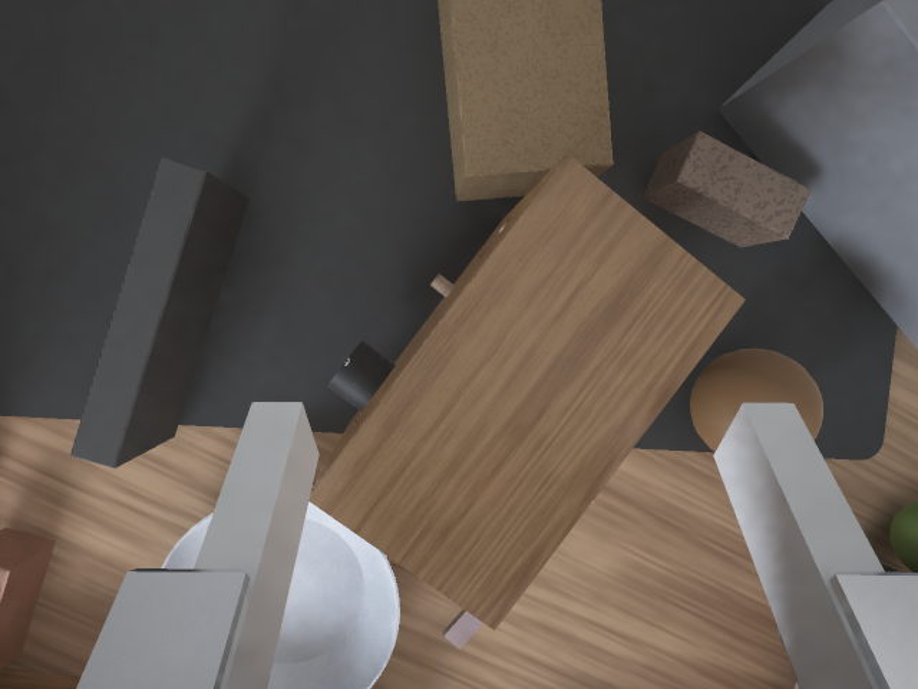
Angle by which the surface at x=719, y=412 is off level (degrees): 62
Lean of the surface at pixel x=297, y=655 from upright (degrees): 89
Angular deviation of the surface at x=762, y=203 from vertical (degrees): 90
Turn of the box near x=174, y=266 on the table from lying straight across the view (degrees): 72
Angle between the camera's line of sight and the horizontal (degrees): 84
